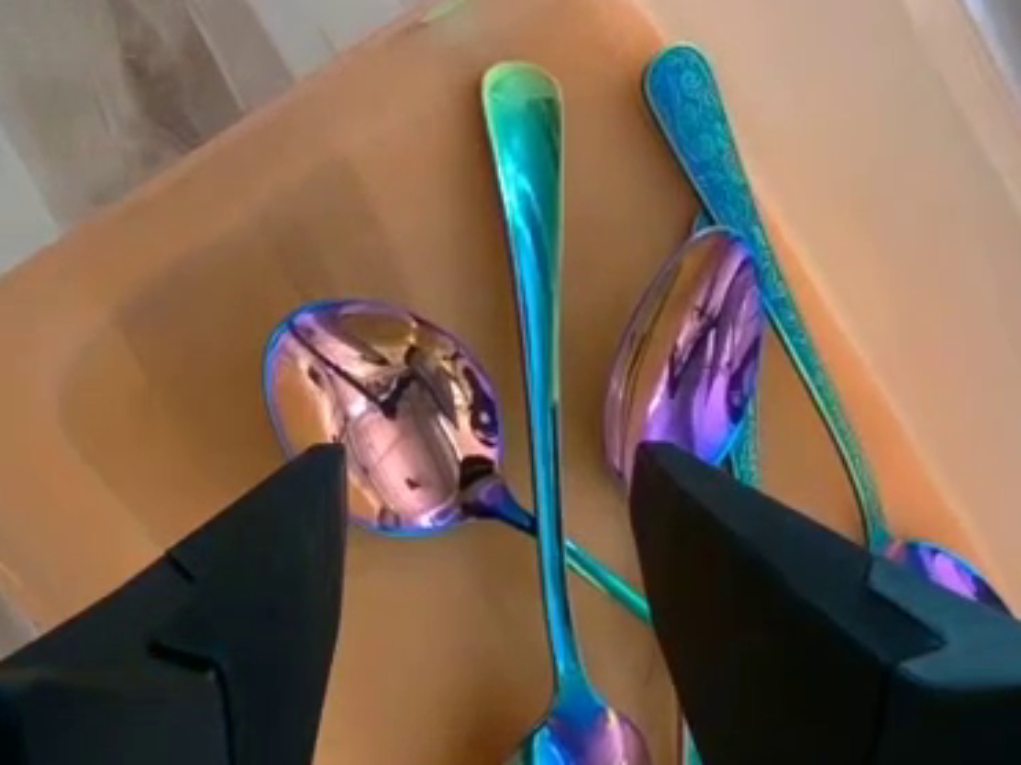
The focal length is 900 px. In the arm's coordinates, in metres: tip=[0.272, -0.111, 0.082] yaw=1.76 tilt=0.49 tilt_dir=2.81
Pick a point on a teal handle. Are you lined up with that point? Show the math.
Teal handle: pixel (686, 105)
Spot straight below the gripper: (403, 459)
Gap right in the image ~ 0.075 m
Gap up in the image ~ 0.081 m
Image right, in the arm's axes = (cos(yaw), sin(yaw)) = (cos(1.76), sin(1.76)) = (-0.188, 0.982)
Image up, in the arm's axes = (-sin(yaw), cos(yaw)) = (-0.982, -0.188)
Move = gap right * image right + gap up * image up = 0.075 * (-0.188, 0.982) + 0.081 * (-0.982, -0.188) = (-0.094, 0.058) m
Goal = tip + move = (0.272, -0.111) + (-0.094, 0.058) = (0.178, -0.053) m
Distance to move = sqrt((-0.094)**2 + 0.058**2) = 0.110 m
Lined up (within 0.02 m)? 0.110 >= 0.02, so no
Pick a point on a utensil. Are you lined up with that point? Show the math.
Utensil: pixel (381, 386)
Spot straight below the gripper: (403, 459)
Gap right in the image ~ -0.005 m
Gap up in the image ~ 0.013 m
Image right, in the arm's axes = (cos(yaw), sin(yaw)) = (cos(1.76), sin(1.76)) = (-0.188, 0.982)
Image up, in the arm's axes = (-sin(yaw), cos(yaw)) = (-0.982, -0.188)
Move = gap right * image right + gap up * image up = -0.005 * (-0.188, 0.982) + 0.013 * (-0.982, -0.188) = (-0.012, -0.007) m
Goal = tip + move = (0.272, -0.111) + (-0.012, -0.007) = (0.260, -0.118) m
Distance to move = sqrt((-0.012)**2 + (-0.007)**2) = 0.014 m
Lined up (within 0.02 m)? 0.014 < 0.02, so yes
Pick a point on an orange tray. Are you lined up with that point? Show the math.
Orange tray: pixel (86, 414)
Spot straight below the gripper: (403, 459)
Gap right in the image ~ -0.059 m
Gap up in the image ~ 0.008 m
Image right, in the arm's axes = (cos(yaw), sin(yaw)) = (cos(1.76), sin(1.76)) = (-0.188, 0.982)
Image up, in the arm's axes = (-sin(yaw), cos(yaw)) = (-0.982, -0.188)
Move = gap right * image right + gap up * image up = -0.059 * (-0.188, 0.982) + 0.008 * (-0.982, -0.188) = (0.003, -0.059) m
Goal = tip + move = (0.272, -0.111) + (0.003, -0.059) = (0.275, -0.170) m
Distance to move = sqrt(0.003**2 + (-0.059)**2) = 0.059 m
Lined up (within 0.02 m)? 0.059 >= 0.02, so no
